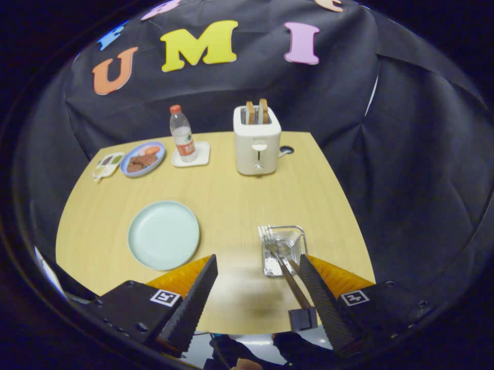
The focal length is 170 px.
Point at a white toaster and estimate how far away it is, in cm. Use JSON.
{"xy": [259, 135], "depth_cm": 38.9}
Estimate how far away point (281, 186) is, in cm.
48.5
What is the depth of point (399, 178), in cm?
55.5
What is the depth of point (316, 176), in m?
0.518
